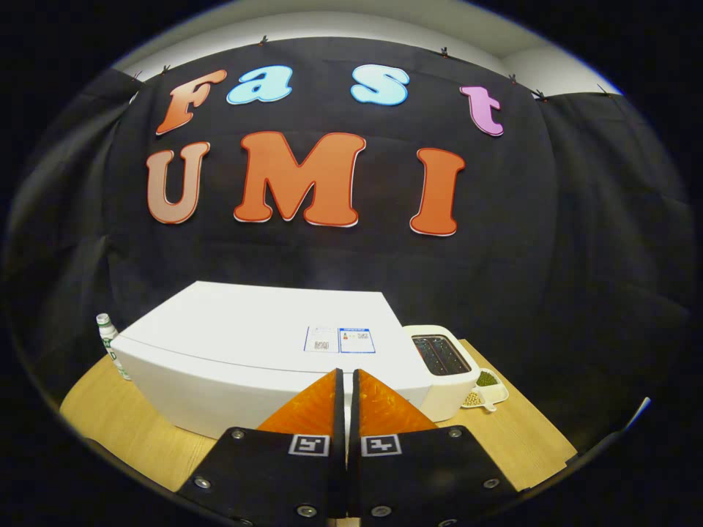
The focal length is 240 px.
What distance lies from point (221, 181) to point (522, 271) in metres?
1.009

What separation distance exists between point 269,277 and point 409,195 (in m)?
0.467

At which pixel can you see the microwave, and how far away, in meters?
[252, 352], 0.220 meters

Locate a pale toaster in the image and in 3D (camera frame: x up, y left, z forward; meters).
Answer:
[444,367], at (-0.188, -0.150, 0.330)

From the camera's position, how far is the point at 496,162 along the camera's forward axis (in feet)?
1.992

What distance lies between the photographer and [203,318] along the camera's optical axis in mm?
274

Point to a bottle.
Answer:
(106,336)

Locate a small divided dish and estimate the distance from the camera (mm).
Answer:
[484, 391], 395 mm

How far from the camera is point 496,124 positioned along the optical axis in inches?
22.62

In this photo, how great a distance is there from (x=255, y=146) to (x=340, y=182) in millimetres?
270

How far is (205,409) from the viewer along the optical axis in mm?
179

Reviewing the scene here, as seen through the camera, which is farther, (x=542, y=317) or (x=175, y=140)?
(x=542, y=317)

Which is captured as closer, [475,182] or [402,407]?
[402,407]

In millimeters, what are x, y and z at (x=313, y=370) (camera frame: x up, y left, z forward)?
(-116, 36, 203)

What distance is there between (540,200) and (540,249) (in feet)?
0.683

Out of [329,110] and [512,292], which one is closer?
[329,110]

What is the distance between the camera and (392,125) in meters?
0.560

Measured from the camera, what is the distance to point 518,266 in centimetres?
68.3

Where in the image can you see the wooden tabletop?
[113, 418]

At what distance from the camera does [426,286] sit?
0.684 m

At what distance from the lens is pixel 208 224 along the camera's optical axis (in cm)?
59.3

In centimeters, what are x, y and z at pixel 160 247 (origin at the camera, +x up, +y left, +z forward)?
(6.8, 62.7, 60.7)
